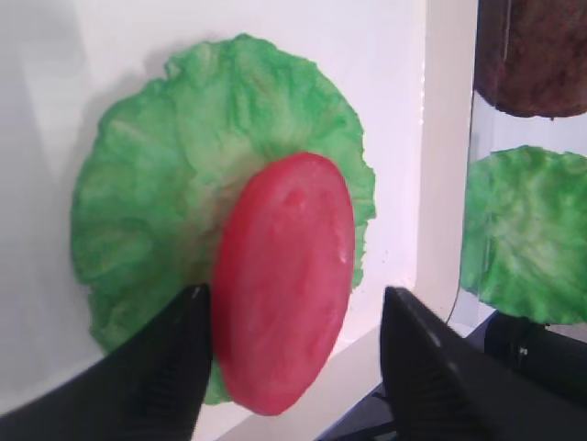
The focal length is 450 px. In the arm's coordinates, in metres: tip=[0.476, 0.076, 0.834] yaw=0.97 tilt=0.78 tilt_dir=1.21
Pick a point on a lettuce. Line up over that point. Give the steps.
Lettuce: at (184, 175)
Spot straight below the gripper: (278, 295)
Offset right in the image ≈ -0.013 m
Offset up in the image ≈ 0.033 m
Image right, in the arm's axes = (cos(yaw), sin(yaw)) = (cos(0.97), sin(0.97)) = (0.565, 0.825)
Image up, in the arm's axes = (-sin(yaw), cos(yaw)) = (-0.825, 0.565)
Move = offset right × image right + offset up × image up = -0.013 × (0.565, 0.825) + 0.033 × (-0.825, 0.565) = (-0.035, 0.008) m
Goal = tip + move = (0.476, 0.076) + (-0.035, 0.008) = (0.441, 0.084) m
Distance to move = √((-0.035)² + 0.008²) = 0.036 m
Lined up before the move (within 0.02 m)? 0.036 ≥ 0.02, so no
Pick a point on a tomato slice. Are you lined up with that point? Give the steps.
Tomato slice: at (286, 277)
Spot straight below the gripper: (278, 295)
Offset right in the image ≈ 0.003 m
Offset up in the image ≈ 0.004 m
Image right, in the arm's axes = (cos(yaw), sin(yaw)) = (cos(0.97), sin(0.97)) = (0.565, 0.825)
Image up, in the arm's axes = (-sin(yaw), cos(yaw)) = (-0.825, 0.565)
Move = offset right × image right + offset up × image up = 0.003 × (0.565, 0.825) + 0.004 × (-0.825, 0.565) = (-0.002, 0.005) m
Goal = tip + move = (0.476, 0.076) + (-0.002, 0.005) = (0.474, 0.081) m
Distance to move = √((-0.002)² + 0.005²) = 0.005 m
Lined up (within 0.02 m)? 0.005 < 0.02, so yes
